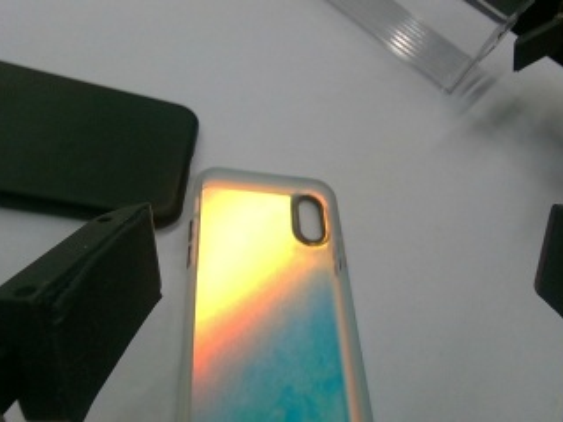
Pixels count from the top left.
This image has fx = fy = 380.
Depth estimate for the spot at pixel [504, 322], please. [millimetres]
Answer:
Around 208 millimetres.
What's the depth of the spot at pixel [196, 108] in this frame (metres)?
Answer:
Somewhere near 0.230 metres.
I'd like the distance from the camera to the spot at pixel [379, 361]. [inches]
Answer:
It's about 6.9 inches away.
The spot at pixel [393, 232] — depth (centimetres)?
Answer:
The spot at pixel [393, 232] sits about 22.1 centimetres away.
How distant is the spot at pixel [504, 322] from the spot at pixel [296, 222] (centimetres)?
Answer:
It comes to 13.2 centimetres.
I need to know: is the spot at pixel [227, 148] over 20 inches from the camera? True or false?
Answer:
false
